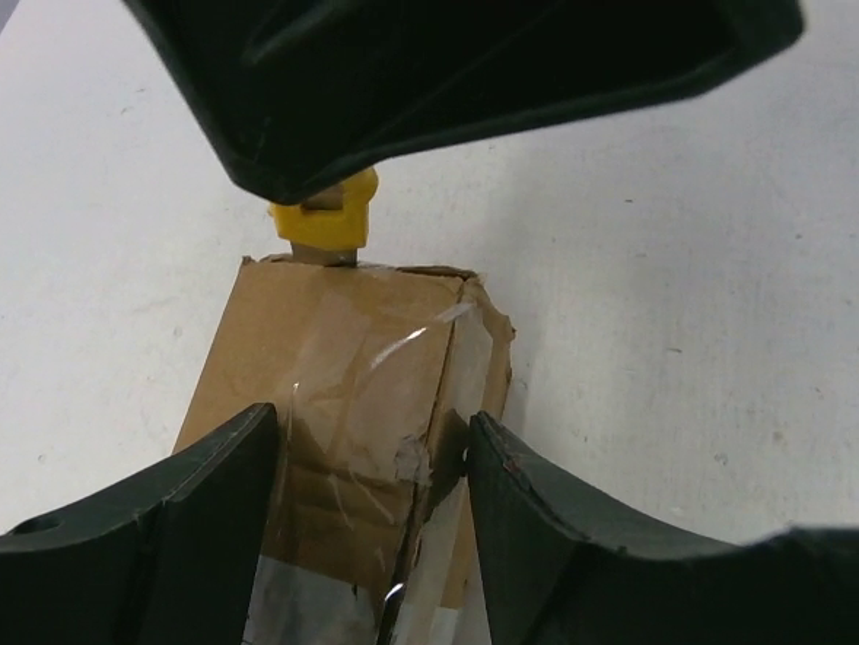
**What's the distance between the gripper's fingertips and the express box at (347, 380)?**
0.8 inches

